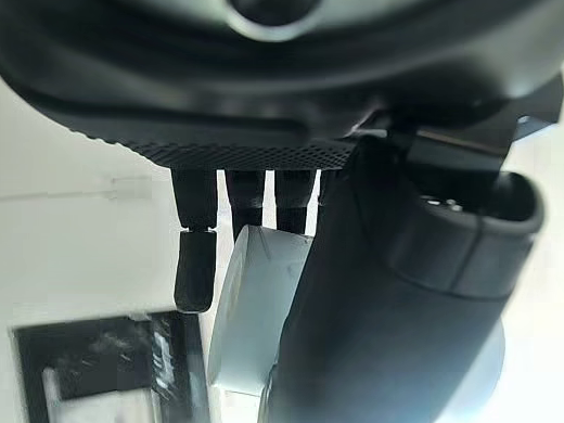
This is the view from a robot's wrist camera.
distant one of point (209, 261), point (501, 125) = Point (209, 261)
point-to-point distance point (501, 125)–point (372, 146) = 0.8 in
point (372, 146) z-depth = 2.6 in
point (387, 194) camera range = 2.4 in
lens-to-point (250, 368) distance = 4.2 in
